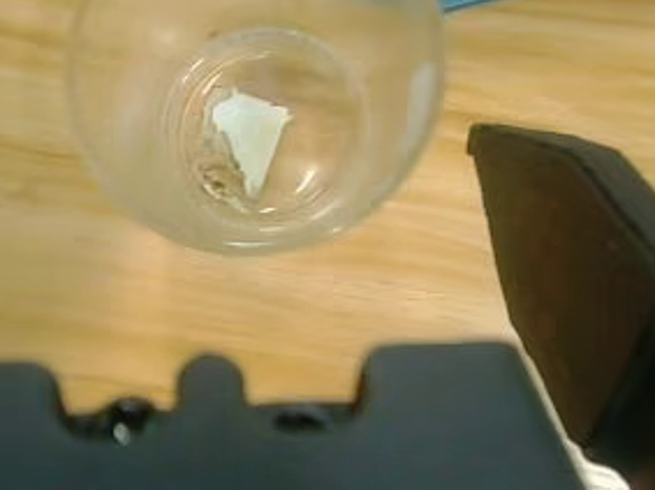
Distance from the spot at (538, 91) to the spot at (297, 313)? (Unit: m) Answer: 0.10 m
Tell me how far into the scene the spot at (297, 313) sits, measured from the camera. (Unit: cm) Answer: 21 cm
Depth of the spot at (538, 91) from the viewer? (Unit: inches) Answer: 9 in
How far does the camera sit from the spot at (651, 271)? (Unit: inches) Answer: 3 in
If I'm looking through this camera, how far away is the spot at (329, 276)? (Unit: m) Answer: 0.21 m
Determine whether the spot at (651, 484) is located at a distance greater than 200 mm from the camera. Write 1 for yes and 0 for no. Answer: 0
